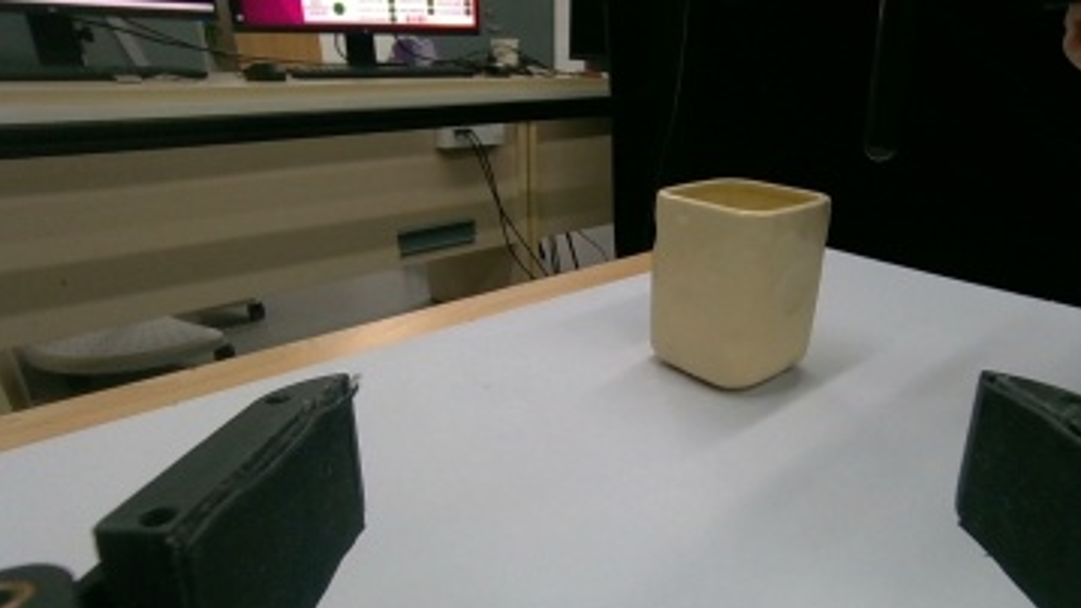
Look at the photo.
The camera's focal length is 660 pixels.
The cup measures 10 cm across.
